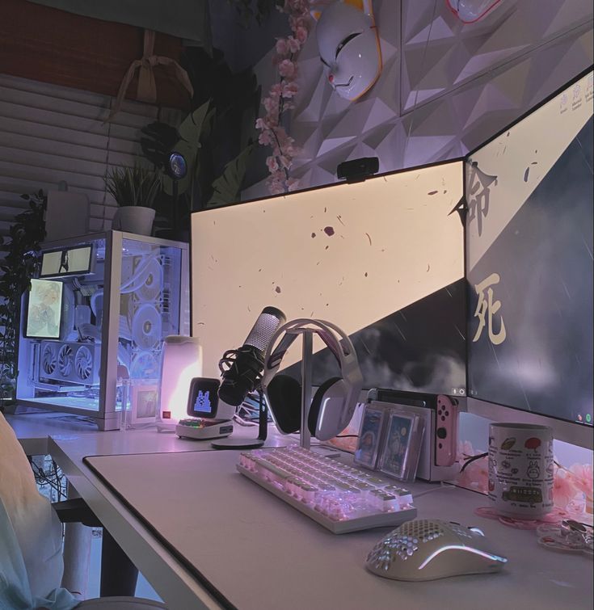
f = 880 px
Quick check: width of the white honeycomb mouse? Answer in feet. -> 0.2
What's the depth to the white pc case? Answer in feet. -> 5.9
Estimate the white headphones's real width, not how big it looks in the image. Answer in feet. -> 0.6
The white pc case: how wide? Answer in feet. -> 1.0
What depth would a depth sensor at the camera report for the white headphones? Answer in feet. -> 3.9
Length of the straight line joining the large computer monitor near [344, 274] and the white mechanical keyboard near [329, 490]? Answer in feet. -> 1.7
